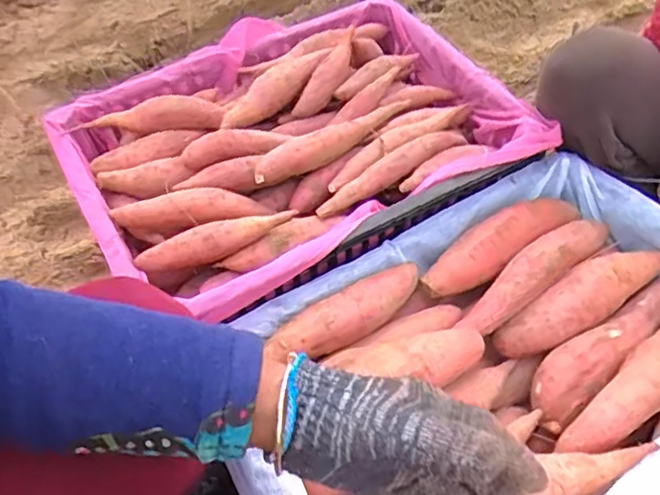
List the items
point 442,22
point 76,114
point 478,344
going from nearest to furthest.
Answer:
point 478,344, point 76,114, point 442,22

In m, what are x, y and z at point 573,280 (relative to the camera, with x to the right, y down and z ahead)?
(0.251, 0.034, 0.608)

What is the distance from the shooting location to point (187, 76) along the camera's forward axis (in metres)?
0.762

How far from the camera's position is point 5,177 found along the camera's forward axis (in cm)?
110.0

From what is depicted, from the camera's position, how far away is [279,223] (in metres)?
0.604

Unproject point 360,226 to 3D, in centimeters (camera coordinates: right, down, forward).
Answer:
(3.2, -2.2, 59.8)

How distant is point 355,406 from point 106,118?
0.531 metres

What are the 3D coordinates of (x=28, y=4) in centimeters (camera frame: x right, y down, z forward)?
(-72.9, -58.9, 140.3)

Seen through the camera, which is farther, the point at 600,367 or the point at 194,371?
the point at 600,367

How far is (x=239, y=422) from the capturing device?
0.306 m

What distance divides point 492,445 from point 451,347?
25.7 centimetres

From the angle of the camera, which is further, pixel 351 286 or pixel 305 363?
pixel 351 286

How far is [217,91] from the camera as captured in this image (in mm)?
790

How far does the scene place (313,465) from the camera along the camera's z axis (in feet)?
1.037

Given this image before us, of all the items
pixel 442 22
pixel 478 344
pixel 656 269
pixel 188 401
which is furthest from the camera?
pixel 442 22

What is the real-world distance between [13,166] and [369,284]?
2.792ft

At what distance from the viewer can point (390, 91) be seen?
752mm

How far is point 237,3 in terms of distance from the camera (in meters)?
1.592

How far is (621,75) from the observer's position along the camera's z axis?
1.985 ft

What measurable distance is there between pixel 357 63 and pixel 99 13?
114.0 centimetres

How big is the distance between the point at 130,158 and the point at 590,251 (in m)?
0.526

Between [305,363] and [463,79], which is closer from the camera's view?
[305,363]

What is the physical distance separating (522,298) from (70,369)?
1.466 feet
